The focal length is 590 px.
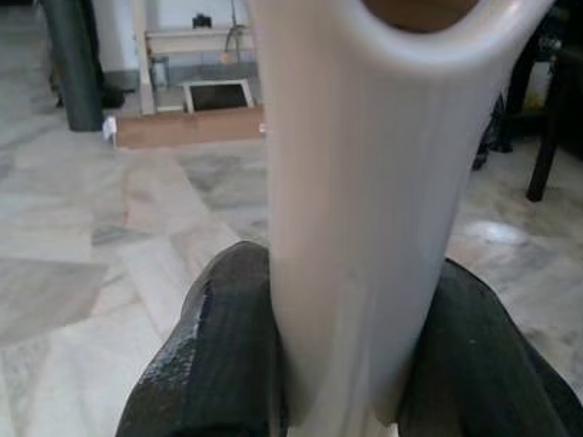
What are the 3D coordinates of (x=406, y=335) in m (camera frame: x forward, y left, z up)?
(0.073, -0.014, -0.015)

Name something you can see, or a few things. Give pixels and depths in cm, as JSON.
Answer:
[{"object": "cream broom handle", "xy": [334, 251], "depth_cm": 6.3}]

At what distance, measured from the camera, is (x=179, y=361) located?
6.3 centimetres

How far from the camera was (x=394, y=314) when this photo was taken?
2.73 inches

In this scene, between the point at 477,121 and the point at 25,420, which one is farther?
the point at 25,420

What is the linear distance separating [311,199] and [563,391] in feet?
0.115

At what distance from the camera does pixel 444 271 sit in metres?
0.082

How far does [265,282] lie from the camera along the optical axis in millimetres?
76

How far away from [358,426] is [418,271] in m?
0.030

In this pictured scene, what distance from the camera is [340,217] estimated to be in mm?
61

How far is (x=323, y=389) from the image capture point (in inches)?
3.06

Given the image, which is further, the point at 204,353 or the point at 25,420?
the point at 25,420

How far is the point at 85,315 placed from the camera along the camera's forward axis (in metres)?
1.209

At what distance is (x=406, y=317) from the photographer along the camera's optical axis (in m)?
0.071

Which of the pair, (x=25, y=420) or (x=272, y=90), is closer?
(x=272, y=90)

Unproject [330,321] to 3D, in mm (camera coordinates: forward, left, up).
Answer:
(69, -5, -12)

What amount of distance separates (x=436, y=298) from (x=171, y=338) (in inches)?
1.35
